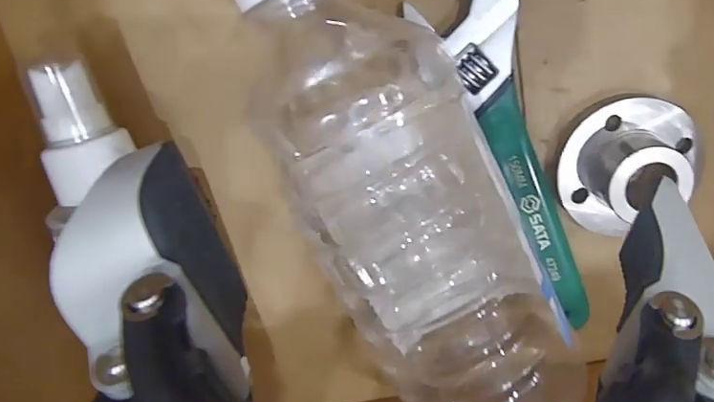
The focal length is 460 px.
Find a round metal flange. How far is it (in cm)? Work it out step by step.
Position in the image: (615, 142)
Edge pixels: (559, 197), (694, 124)
Apparent span = √((694 − 559)² + (197 − 124)²) = 153 px
Actual span ≈ 5.6 cm
Depth = focal length × actual span ÷ apparent span = 460 × 5.6 ÷ 153 = 16.8 cm
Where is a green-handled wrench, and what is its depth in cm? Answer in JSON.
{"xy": [479, 43], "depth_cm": 15.5}
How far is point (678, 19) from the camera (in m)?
0.162
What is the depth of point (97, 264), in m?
0.079
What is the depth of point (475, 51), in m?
0.156
